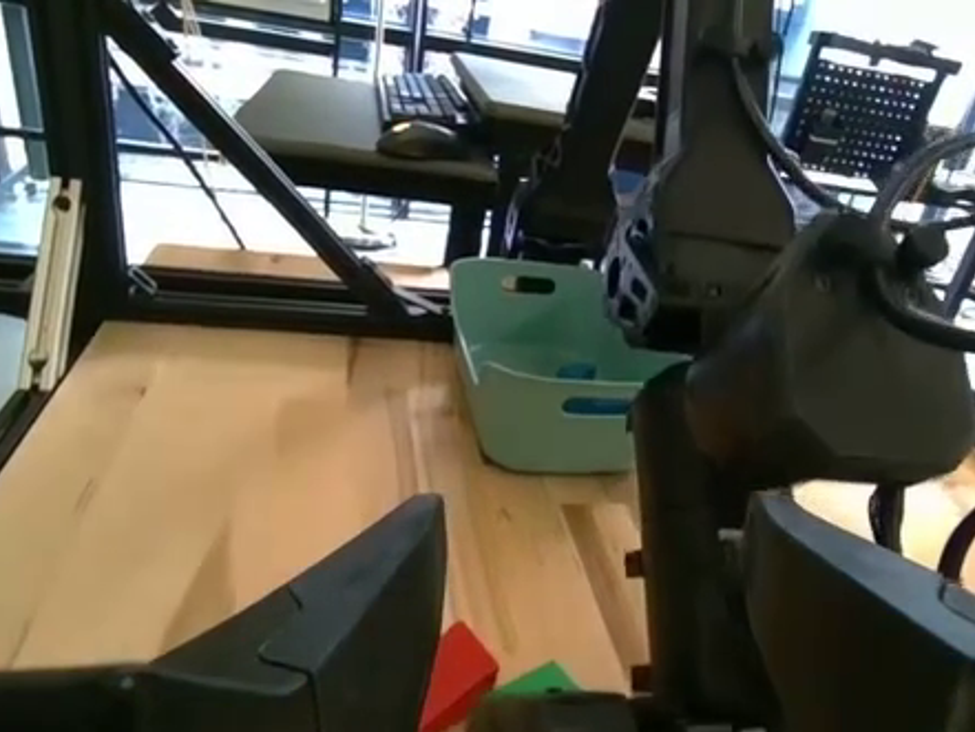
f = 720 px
relative position of the red block at (x=463, y=671) wrt fingertips in gripper coords
=> Left 0.041 m; down 0.160 m; forward 0.150 m.
